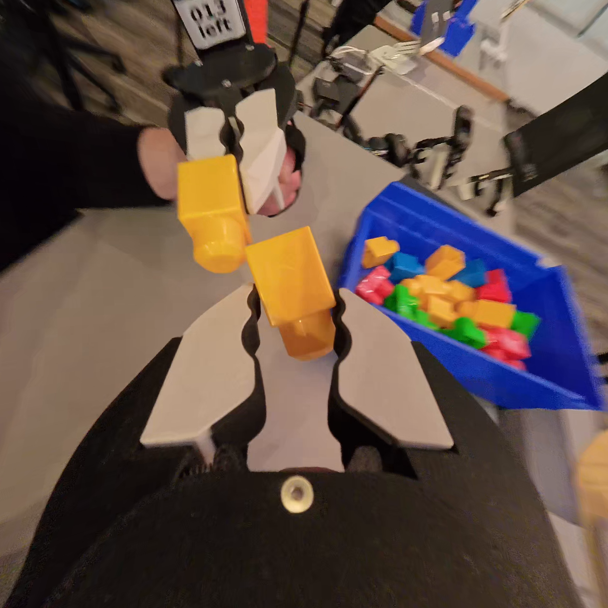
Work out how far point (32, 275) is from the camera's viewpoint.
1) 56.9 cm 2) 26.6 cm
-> 2)
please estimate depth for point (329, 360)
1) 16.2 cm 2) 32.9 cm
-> 2)
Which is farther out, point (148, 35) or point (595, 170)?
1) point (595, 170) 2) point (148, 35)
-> 1)
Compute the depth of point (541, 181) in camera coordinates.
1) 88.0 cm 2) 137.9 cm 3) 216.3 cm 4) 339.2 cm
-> 1)
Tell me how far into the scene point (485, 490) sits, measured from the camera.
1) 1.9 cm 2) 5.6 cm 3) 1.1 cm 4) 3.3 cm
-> 2)
